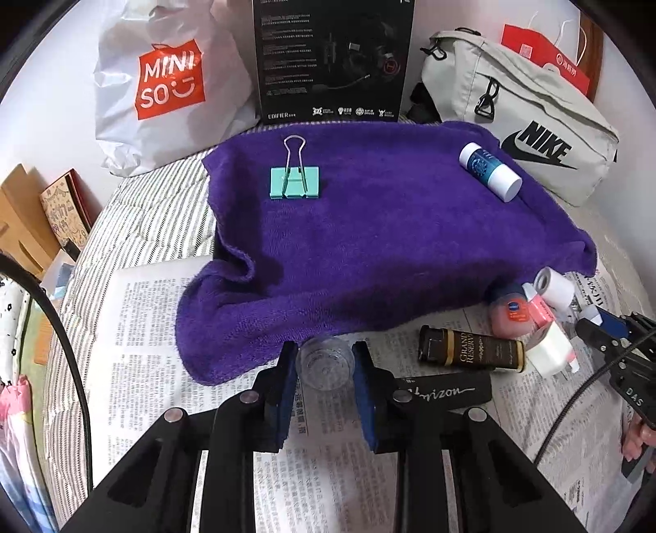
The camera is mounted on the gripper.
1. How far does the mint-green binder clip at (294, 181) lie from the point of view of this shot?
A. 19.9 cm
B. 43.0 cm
A. 19.9 cm
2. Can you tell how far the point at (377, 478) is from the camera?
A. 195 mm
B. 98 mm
B. 98 mm
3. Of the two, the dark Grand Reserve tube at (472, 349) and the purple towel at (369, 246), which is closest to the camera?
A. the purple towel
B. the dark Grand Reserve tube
B. the dark Grand Reserve tube
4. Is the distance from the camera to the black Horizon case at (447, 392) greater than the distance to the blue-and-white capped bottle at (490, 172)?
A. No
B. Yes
A. No
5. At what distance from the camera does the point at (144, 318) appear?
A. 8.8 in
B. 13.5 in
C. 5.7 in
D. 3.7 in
C. 5.7 in
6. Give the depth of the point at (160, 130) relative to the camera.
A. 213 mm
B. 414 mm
A. 213 mm
